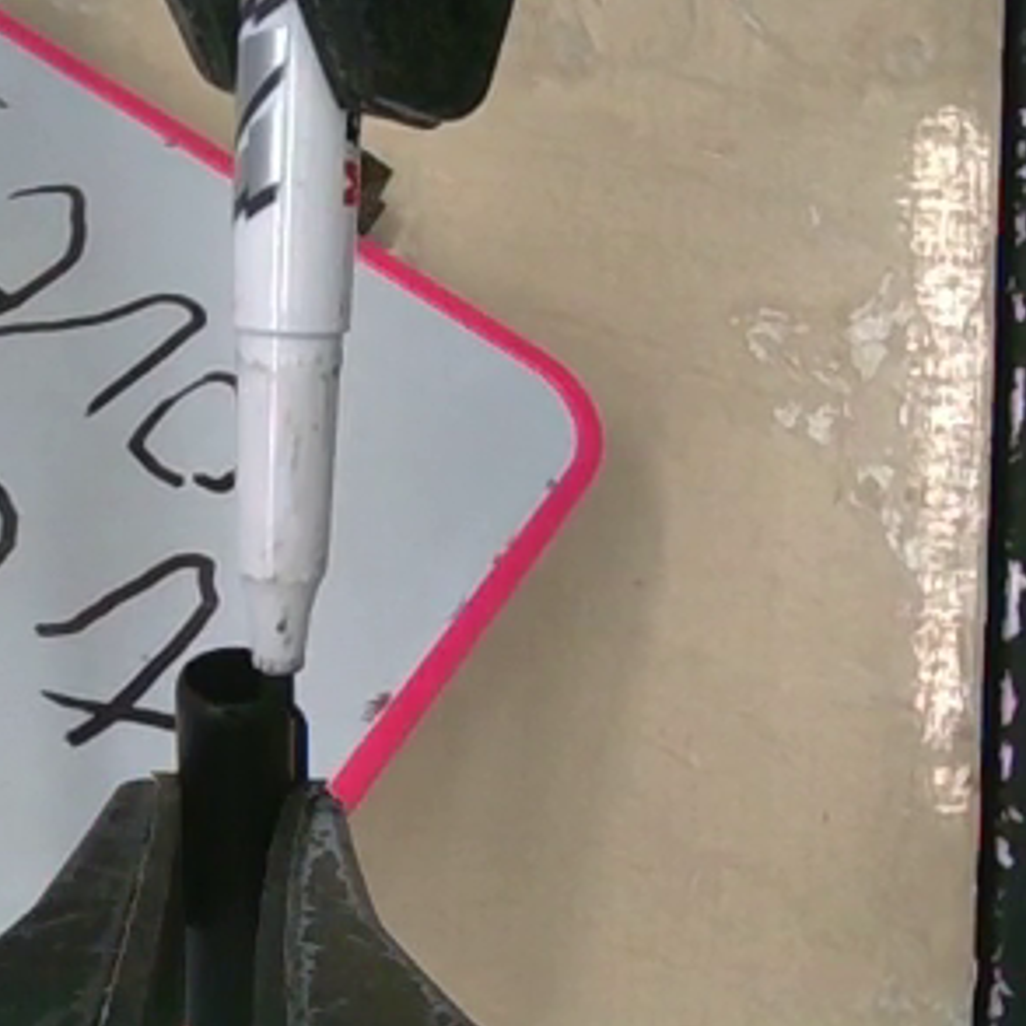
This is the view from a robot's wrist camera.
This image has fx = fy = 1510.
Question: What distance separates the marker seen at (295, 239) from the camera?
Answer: about 11.7 cm

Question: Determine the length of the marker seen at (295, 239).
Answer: about 5.6 cm

